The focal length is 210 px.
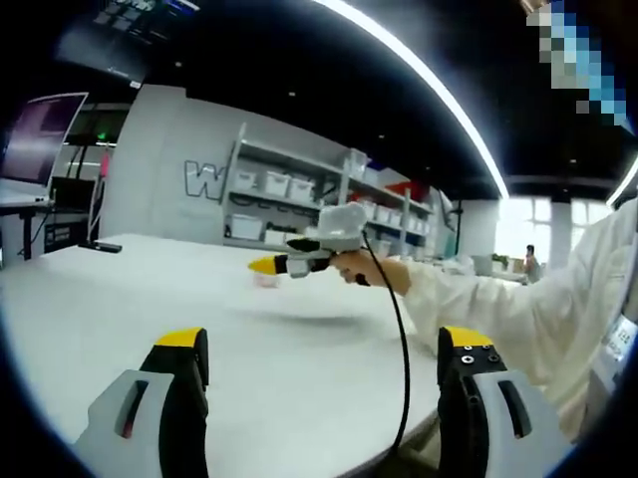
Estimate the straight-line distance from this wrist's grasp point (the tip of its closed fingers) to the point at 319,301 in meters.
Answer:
0.304

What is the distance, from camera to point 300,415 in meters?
0.111

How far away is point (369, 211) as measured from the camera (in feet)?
10.633

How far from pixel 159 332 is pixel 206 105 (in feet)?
10.633

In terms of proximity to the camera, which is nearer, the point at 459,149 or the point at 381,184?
the point at 459,149

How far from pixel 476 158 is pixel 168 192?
5.160m

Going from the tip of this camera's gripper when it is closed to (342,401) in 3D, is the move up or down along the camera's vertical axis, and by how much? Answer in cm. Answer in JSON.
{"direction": "down", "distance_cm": 8.0}

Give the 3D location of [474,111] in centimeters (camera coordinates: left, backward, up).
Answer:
(-216.3, -202.4, 181.9)

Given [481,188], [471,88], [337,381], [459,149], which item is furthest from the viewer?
[481,188]

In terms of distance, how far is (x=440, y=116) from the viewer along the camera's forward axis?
2.377m

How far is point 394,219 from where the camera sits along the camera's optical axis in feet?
11.652

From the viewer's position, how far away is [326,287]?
546 millimetres

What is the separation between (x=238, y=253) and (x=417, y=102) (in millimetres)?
2869

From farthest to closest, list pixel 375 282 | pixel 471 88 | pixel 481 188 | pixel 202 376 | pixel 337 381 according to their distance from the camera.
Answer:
pixel 481 188
pixel 471 88
pixel 375 282
pixel 337 381
pixel 202 376

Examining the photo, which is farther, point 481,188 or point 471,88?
point 481,188

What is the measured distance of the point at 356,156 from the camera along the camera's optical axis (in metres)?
3.092

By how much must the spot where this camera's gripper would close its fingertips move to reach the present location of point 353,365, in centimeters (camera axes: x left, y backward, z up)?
(-3.5, -6.6, -8.3)

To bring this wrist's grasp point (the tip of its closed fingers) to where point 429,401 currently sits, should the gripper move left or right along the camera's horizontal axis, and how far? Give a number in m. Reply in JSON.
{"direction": "right", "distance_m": 0.095}

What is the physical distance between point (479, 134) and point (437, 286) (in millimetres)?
3062

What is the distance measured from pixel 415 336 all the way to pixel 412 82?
279.6 cm

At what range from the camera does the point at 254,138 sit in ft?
9.025

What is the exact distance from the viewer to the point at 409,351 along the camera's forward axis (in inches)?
8.94

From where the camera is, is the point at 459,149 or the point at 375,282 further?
the point at 459,149

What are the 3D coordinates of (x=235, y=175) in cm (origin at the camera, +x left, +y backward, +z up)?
(99.4, -220.8, 71.5)

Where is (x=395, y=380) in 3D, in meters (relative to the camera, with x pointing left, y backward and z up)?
(-0.070, -0.163, -0.139)

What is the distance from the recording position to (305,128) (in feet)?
10.561

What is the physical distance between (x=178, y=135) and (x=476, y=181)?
19.024 feet
